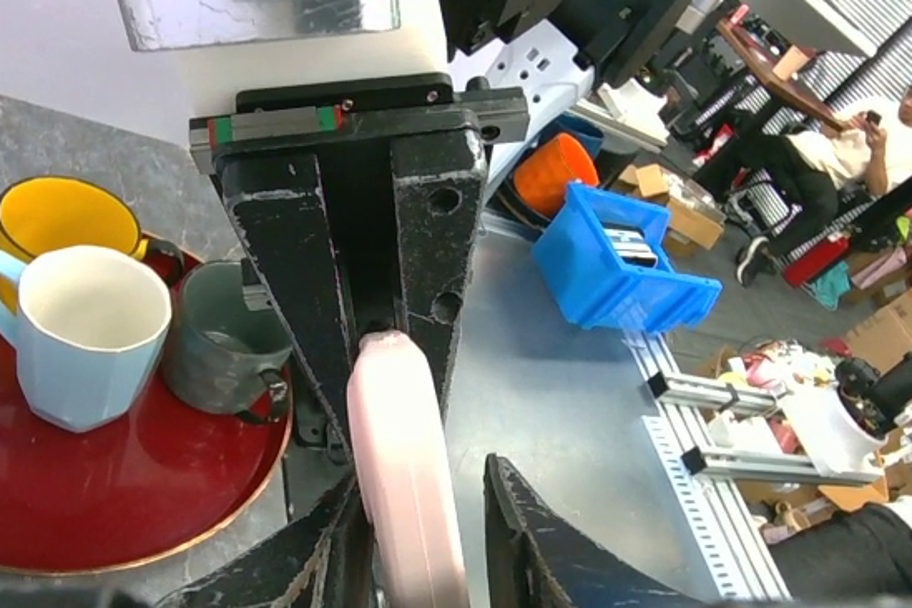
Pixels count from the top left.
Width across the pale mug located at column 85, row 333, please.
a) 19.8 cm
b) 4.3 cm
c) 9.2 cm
c) 9.2 cm
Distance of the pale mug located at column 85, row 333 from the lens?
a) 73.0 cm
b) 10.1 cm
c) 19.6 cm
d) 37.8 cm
d) 37.8 cm
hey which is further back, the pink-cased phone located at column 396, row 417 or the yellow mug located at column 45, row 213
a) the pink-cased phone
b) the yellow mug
b) the yellow mug
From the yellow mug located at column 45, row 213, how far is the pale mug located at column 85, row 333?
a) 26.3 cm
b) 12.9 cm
b) 12.9 cm
